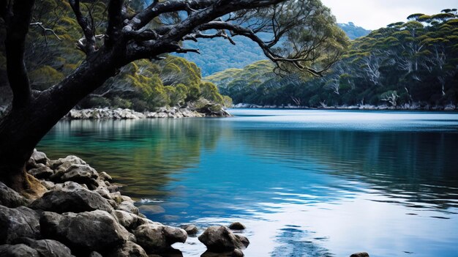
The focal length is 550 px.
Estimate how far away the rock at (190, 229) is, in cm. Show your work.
Edge pixels: (181, 228), (198, 228)
Actual size ≈ 33.8 cm
Apparent size = 198 - 181 = 17 px
Distance from the camera = focal length · actual size / apparent size = 550 · 33.8 / 17 = 1093.5 cm
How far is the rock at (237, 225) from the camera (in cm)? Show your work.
Edge pixels: (228, 226), (245, 227)
Actual size ≈ 35.5 cm
Apparent size = √((245 - 228)² + (227 - 226)²) = 17 px
Distance from the camera = focal length · actual size / apparent size = 550 · 35.5 / 17 = 1148.5 cm
